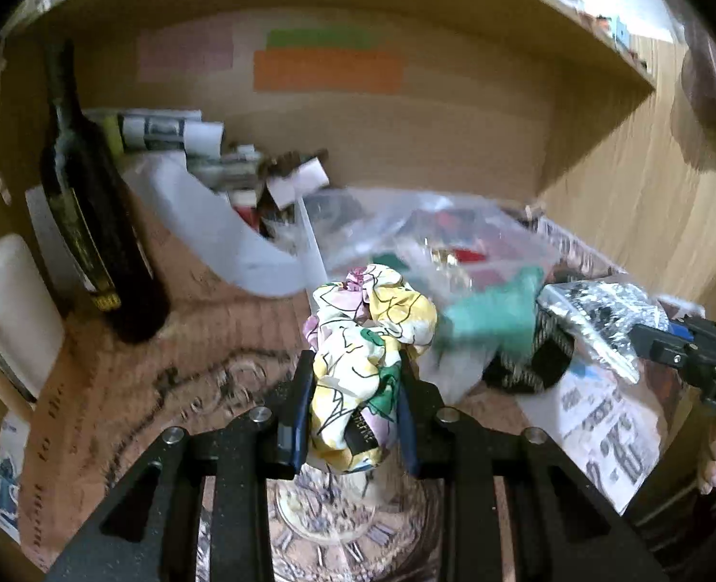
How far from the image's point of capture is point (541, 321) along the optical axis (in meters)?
0.20

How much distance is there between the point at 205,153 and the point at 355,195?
0.570ft

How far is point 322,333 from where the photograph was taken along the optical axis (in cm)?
12.1

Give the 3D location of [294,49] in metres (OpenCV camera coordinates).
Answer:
(-0.082, -0.317, 0.286)

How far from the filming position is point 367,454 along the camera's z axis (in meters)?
0.09

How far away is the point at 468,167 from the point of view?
44.9 centimetres

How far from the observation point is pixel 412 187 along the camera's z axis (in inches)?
17.94

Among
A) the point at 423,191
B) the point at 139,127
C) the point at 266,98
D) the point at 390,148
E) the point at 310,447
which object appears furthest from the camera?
the point at 423,191

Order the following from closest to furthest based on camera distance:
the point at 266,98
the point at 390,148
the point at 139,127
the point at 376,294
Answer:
the point at 376,294 → the point at 139,127 → the point at 266,98 → the point at 390,148

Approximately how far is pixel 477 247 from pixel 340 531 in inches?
15.26

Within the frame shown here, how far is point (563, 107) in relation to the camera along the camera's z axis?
36.7 cm

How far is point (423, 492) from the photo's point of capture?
14.8 centimetres

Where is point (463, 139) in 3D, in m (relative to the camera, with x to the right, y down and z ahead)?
(0.173, -0.247, 0.417)

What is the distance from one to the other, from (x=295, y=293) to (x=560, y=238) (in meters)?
0.49

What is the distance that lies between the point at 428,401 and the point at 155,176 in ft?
0.96

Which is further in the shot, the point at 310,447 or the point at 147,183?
the point at 147,183

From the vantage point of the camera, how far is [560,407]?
0.641ft

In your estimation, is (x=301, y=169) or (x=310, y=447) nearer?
(x=310, y=447)

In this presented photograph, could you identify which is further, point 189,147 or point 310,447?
point 189,147

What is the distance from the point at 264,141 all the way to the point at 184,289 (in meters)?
0.23

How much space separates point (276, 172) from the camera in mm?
337

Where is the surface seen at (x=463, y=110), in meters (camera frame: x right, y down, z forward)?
(0.169, -0.286, 0.383)

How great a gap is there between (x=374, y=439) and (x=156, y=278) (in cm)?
26.6
